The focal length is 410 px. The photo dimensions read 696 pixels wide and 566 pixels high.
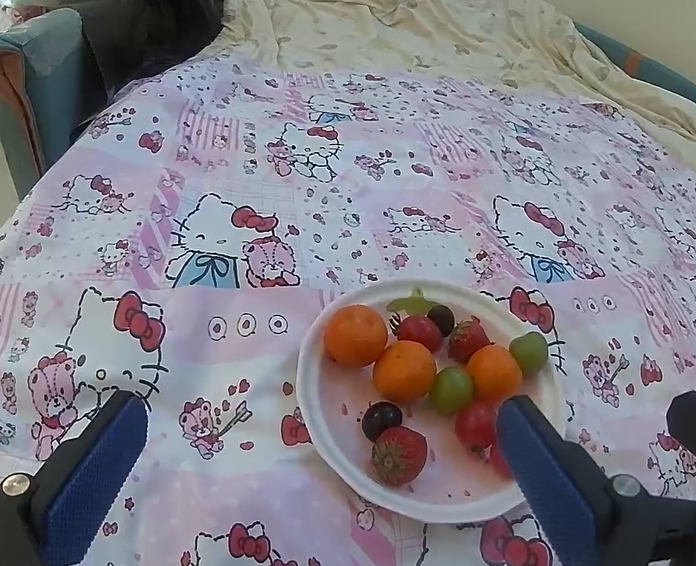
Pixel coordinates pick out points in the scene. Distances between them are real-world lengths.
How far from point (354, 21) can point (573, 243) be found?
101.1cm

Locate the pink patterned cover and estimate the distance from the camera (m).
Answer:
(385, 181), 0.466 m

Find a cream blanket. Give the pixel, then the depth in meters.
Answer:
(417, 21), 1.129 meters

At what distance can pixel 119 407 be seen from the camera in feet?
0.28

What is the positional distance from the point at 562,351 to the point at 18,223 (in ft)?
1.62

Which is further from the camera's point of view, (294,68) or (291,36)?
(291,36)

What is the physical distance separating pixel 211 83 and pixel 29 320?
444 mm

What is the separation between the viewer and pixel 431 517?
20.4 centimetres

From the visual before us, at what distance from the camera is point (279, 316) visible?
0.30m

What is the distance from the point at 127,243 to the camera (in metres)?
0.30

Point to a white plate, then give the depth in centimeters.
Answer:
[317, 410], 25.1 centimeters

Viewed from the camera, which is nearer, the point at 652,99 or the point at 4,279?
the point at 4,279

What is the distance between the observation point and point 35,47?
0.987ft

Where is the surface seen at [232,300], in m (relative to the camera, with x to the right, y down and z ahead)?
(-0.087, 0.013, 0.303)

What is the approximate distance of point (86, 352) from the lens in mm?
241

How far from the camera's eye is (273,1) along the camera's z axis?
1.06 meters

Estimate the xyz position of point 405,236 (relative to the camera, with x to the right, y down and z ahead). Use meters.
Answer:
(0.056, -0.045, 0.399)

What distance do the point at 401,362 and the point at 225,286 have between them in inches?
5.66

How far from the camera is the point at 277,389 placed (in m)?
0.27

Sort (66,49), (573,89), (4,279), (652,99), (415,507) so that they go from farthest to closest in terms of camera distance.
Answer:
(573,89) → (652,99) → (66,49) → (4,279) → (415,507)
